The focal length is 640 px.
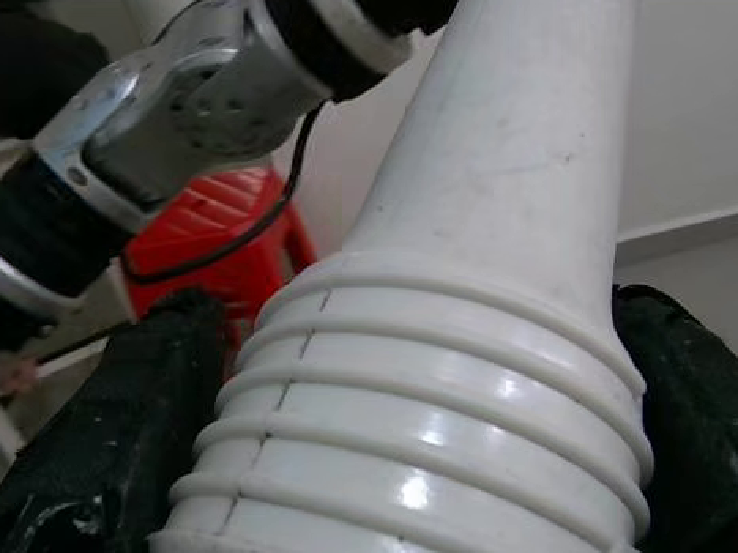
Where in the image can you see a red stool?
[216,227]

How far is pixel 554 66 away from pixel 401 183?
1.17 inches

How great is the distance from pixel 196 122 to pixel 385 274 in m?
0.190

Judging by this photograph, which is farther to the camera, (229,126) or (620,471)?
(229,126)

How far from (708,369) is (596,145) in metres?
0.029

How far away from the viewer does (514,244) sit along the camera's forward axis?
0.067m

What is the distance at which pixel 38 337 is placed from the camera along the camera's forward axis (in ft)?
0.903

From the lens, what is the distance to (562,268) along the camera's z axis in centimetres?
6.8

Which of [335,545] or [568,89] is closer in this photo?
[335,545]

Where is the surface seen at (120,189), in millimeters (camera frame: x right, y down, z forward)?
(-103, -36, 254)

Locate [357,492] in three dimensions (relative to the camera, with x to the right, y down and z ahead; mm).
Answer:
(-1, 18, 55)

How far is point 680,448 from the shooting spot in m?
0.069

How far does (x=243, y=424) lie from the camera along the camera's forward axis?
0.204 ft

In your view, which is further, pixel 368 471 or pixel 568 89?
pixel 568 89

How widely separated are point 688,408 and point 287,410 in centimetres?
4.3

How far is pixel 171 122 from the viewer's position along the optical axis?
0.233 m

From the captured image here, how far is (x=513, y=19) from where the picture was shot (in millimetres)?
95

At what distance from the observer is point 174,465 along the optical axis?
0.068m
